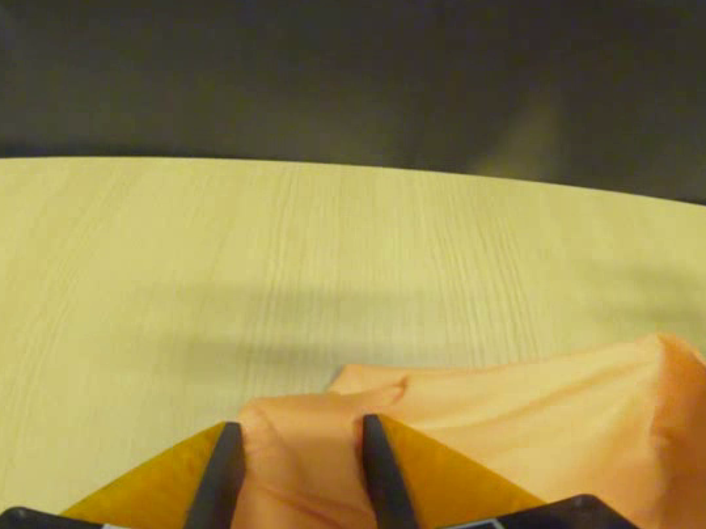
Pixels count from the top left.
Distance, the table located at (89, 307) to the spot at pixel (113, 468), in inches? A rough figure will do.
about 5 inches
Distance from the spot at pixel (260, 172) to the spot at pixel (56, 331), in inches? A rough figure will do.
about 8 inches
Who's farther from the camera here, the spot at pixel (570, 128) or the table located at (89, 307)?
the spot at pixel (570, 128)
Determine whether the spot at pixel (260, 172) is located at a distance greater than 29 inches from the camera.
nope
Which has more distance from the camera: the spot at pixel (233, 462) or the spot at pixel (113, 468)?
the spot at pixel (113, 468)
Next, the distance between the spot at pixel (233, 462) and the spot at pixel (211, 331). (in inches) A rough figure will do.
about 4 inches
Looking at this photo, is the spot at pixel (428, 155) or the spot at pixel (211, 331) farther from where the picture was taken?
the spot at pixel (428, 155)
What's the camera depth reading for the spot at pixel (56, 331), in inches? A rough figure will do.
about 8 inches
